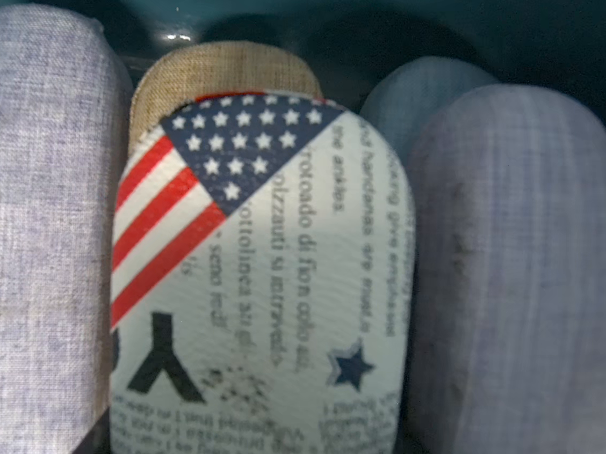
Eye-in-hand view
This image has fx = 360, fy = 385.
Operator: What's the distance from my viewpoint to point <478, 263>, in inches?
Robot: 3.5 in or so.
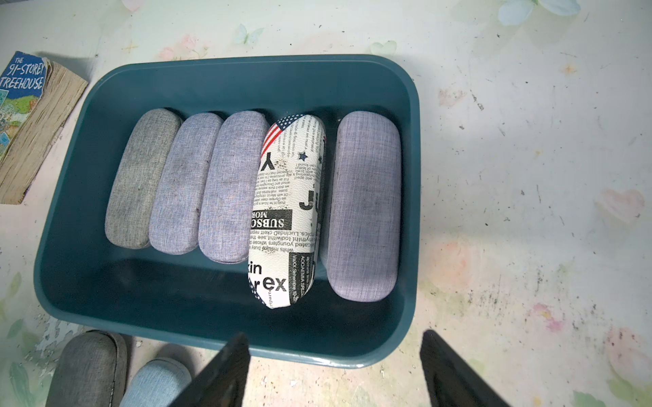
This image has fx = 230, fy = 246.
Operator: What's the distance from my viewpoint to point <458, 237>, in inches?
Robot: 9.4 in or so.
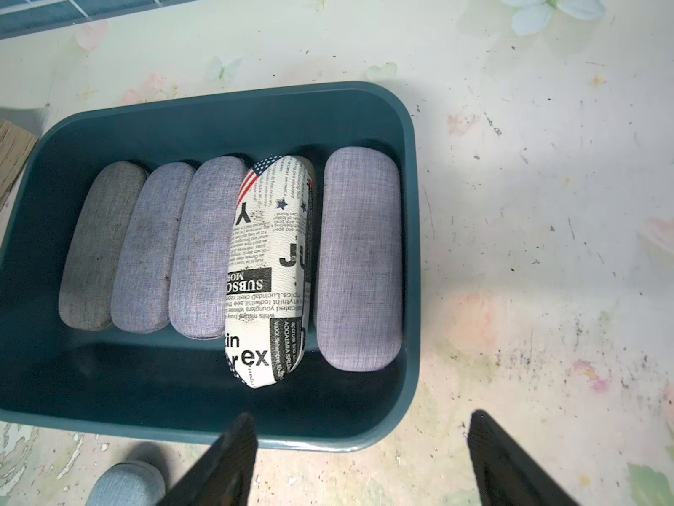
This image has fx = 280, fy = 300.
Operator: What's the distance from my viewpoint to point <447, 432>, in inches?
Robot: 8.7 in or so.
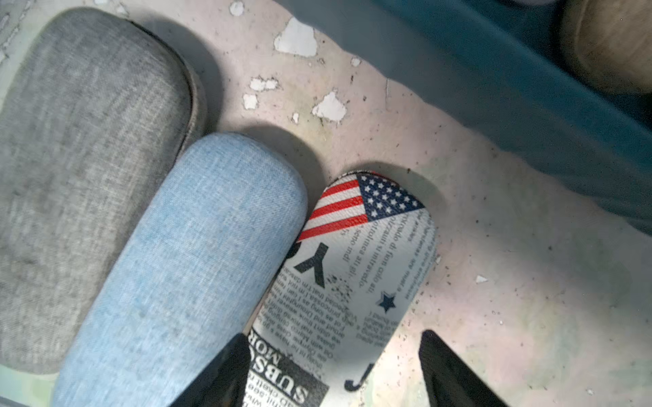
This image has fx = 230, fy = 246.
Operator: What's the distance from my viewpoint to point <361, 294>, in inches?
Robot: 3.9 in or so.
